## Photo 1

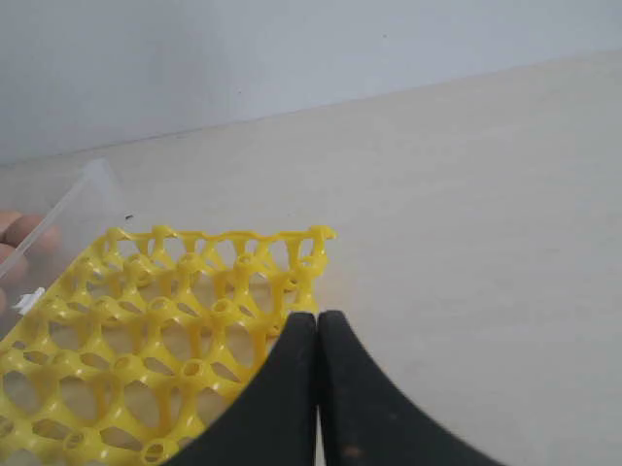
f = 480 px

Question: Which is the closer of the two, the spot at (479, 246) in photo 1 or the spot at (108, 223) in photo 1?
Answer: spot at (479, 246) in photo 1

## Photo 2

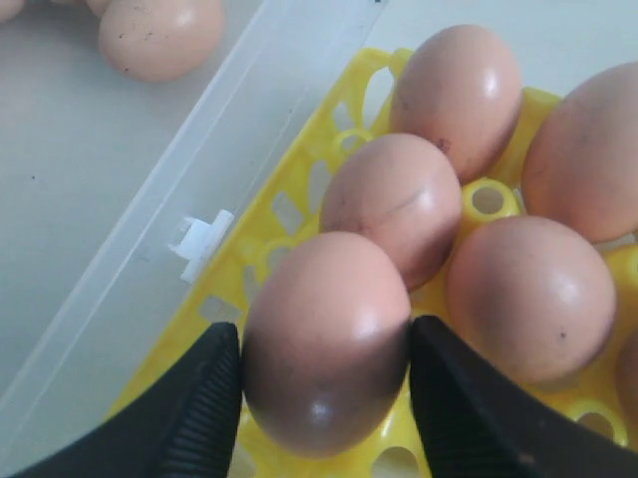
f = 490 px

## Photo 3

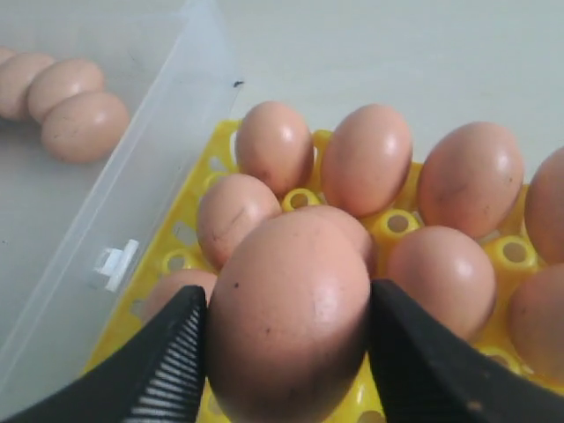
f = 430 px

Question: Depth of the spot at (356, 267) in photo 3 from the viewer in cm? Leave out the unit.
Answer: 10.8

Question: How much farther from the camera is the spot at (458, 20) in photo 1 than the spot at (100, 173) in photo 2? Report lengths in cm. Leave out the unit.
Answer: 37.9

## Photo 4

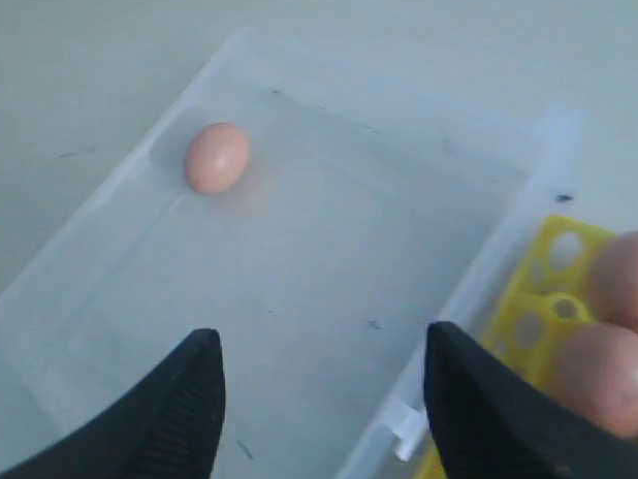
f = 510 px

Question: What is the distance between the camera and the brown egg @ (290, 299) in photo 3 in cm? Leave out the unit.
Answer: 9.8

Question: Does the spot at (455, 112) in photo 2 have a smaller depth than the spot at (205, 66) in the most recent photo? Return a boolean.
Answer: true

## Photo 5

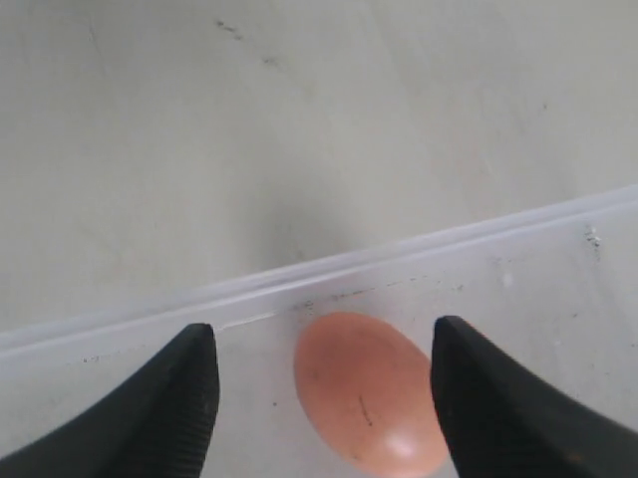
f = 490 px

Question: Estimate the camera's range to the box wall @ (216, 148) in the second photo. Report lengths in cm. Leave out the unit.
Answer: 23.6

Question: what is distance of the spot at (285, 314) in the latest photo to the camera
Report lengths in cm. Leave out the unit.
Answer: 19.3

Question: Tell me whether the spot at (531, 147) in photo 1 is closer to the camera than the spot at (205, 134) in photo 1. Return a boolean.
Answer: true

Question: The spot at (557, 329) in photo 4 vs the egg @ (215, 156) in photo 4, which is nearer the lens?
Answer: spot at (557, 329) in photo 4

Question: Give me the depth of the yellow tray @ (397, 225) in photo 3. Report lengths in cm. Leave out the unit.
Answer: 19.6

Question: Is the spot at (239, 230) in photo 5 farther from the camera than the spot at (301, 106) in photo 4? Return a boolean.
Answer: false

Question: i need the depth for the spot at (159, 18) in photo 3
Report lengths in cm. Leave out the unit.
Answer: 28.9

